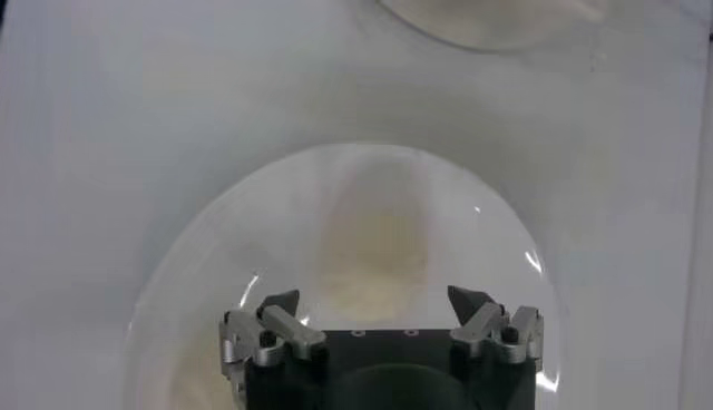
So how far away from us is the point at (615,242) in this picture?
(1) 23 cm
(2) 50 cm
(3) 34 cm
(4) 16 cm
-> (3) 34 cm
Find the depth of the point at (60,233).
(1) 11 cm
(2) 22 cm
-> (2) 22 cm
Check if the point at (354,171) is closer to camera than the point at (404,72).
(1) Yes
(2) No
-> (1) Yes
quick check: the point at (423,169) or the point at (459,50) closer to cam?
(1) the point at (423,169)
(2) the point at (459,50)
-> (1) the point at (423,169)
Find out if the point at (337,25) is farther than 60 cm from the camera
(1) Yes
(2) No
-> (2) No
